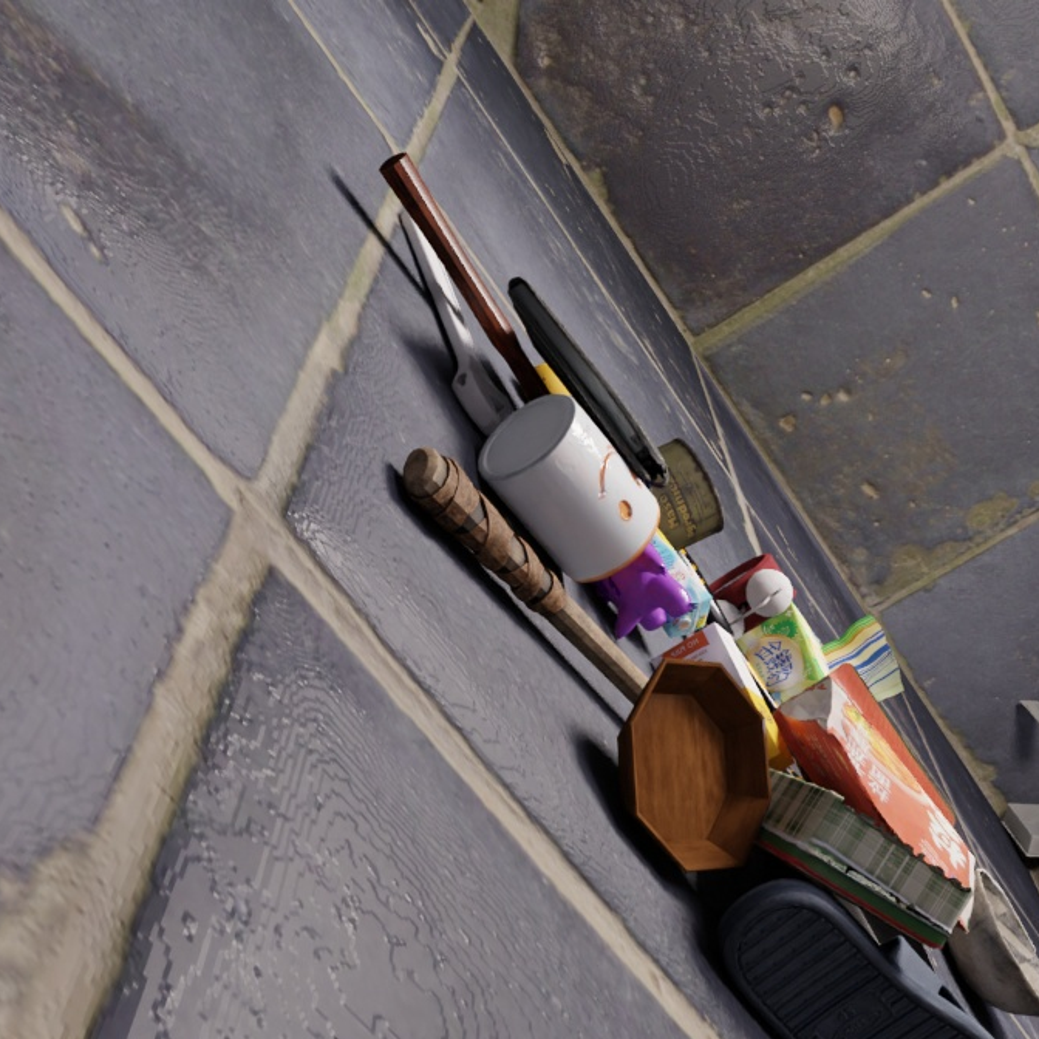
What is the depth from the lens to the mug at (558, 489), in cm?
96.4
